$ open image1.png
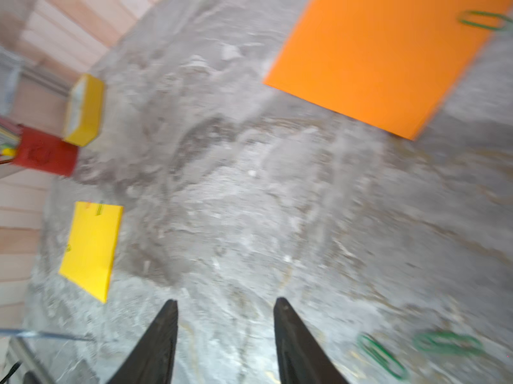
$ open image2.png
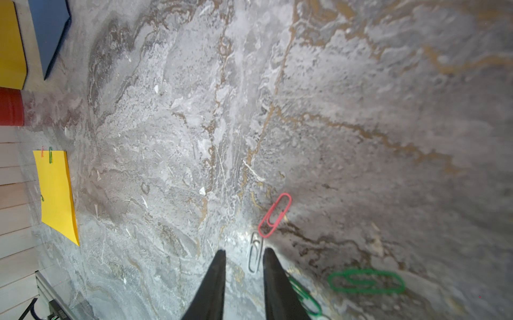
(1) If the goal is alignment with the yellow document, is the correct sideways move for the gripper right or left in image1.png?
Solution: left
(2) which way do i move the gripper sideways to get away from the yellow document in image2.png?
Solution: right
